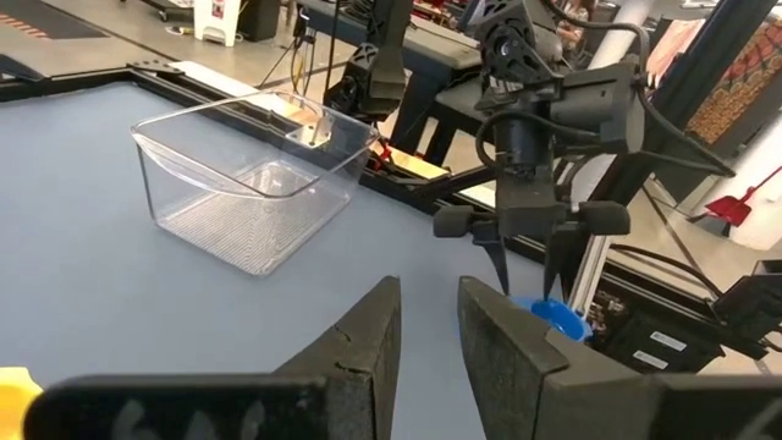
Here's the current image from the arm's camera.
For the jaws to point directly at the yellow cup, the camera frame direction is down.
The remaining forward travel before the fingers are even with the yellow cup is 0.083 m.
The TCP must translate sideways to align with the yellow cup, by 0.228 m left.
